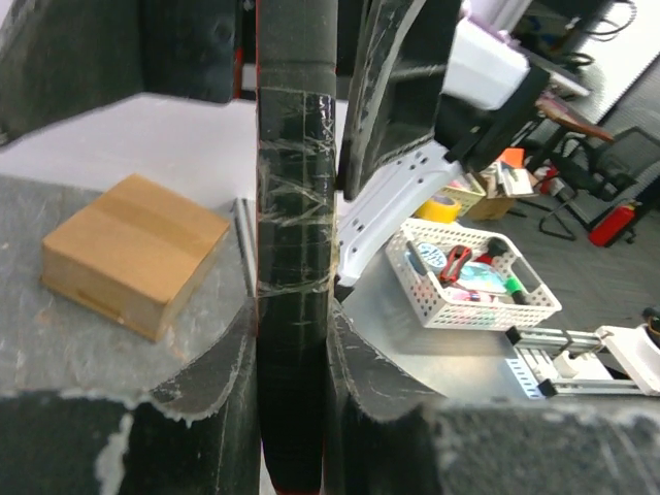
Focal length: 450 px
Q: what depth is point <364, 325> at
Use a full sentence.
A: Point <364, 325> appears at a camera distance of 73.2 cm.
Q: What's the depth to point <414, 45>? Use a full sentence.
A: The distance from the camera to point <414, 45> is 14.8 cm.
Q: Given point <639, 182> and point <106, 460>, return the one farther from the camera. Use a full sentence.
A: As for point <639, 182> and point <106, 460>, the farther away is point <639, 182>.
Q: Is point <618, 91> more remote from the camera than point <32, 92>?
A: Yep.
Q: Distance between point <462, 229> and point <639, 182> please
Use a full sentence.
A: The segment joining point <462, 229> and point <639, 182> has a length of 365.2 cm.
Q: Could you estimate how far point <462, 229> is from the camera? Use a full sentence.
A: The range from the camera to point <462, 229> is 93.9 cm.
